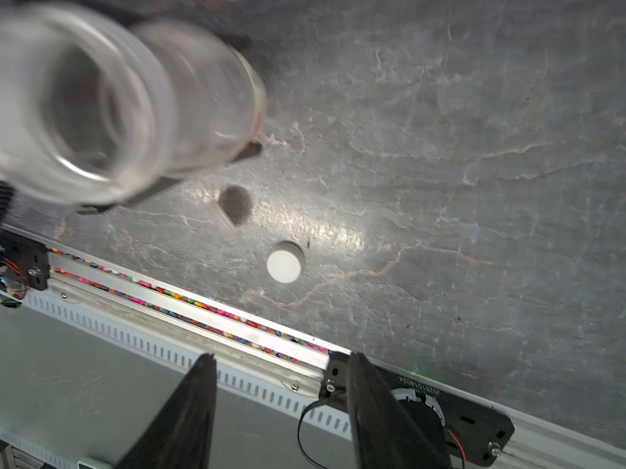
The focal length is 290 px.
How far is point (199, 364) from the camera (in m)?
0.085
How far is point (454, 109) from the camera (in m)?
0.242
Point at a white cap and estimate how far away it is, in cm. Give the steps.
Pixel: (287, 261)
Endpoints: (278, 281), (293, 243)
Apparent size = √((293 - 278)² + (281 - 243)²) = 41 px
Real size ≈ 4.1 cm
Distance = focal length · real size / apparent size = 290 · 4.1 / 41 = 29.0 cm
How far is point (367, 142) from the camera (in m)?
0.265
